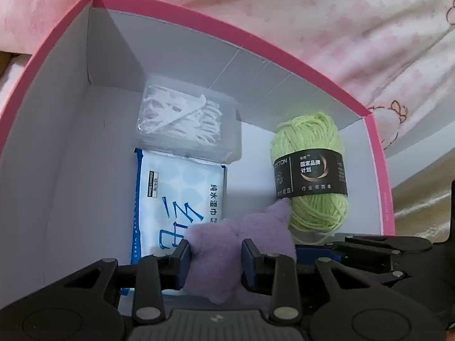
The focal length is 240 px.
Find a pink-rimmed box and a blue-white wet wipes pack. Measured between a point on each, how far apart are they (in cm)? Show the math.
Pink-rimmed box: at (55, 194), depth ≈ 15.5 cm
Blue-white wet wipes pack: at (179, 191), depth ≈ 18.6 cm
Offset across the image ≈ 9.9 cm
Depth offset = 18.6 - 15.5 = 3.1 cm
Straight-line distance = √(offset across the image² + depth offset²) = √(9.9² + 3.1²) = 10.4 cm
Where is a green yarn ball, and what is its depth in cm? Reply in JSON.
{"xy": [319, 212], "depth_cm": 19.3}
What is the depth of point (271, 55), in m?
0.157
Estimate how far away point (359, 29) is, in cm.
15.5
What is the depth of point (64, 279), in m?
0.070
